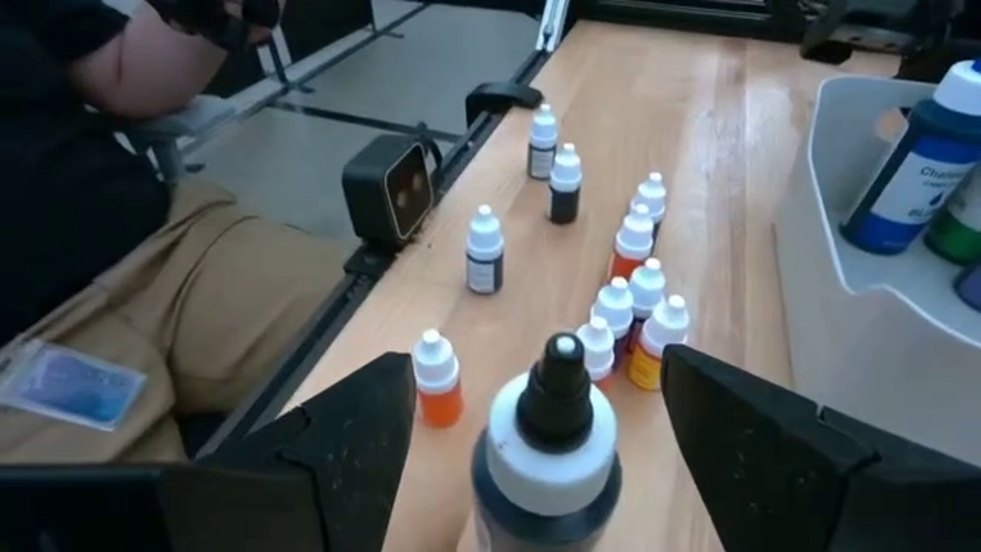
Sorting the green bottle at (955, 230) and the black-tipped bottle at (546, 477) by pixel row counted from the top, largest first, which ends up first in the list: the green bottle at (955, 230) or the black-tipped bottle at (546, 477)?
The black-tipped bottle
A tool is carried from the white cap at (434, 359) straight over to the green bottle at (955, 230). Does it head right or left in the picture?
Right
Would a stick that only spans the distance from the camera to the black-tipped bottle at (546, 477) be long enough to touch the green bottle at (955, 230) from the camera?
No
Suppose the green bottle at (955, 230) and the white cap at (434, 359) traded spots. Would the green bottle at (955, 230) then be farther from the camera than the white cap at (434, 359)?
No
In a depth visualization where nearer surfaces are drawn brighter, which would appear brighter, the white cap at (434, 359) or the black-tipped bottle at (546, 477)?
The black-tipped bottle
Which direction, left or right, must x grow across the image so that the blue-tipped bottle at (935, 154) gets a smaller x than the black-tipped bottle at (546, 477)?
Left
